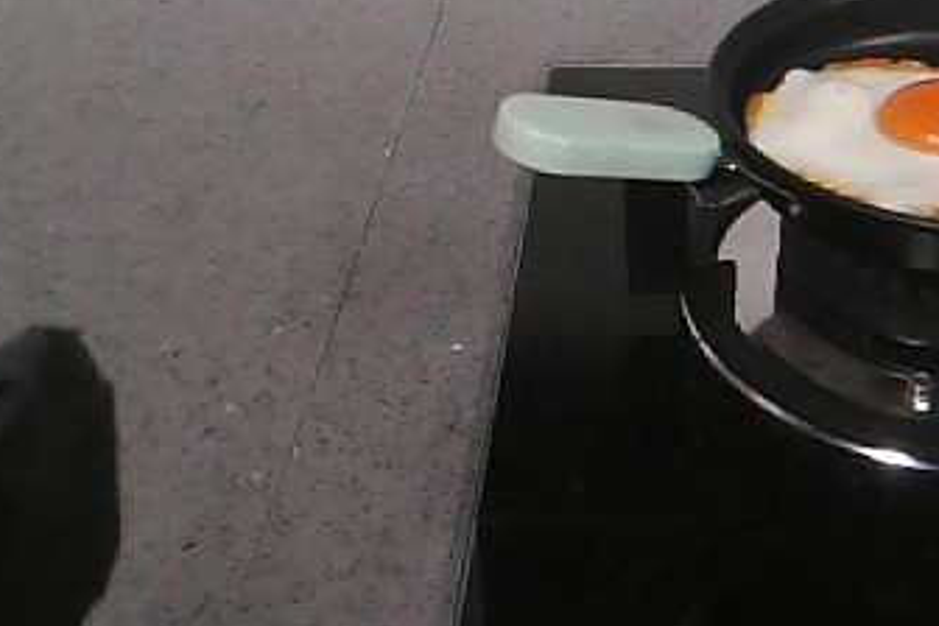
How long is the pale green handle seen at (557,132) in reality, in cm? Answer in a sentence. In the real world, the longest dimension of the pale green handle seen at (557,132) is about 6.2 cm.
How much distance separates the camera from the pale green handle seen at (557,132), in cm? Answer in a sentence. The pale green handle seen at (557,132) is at a depth of 35.5 cm.
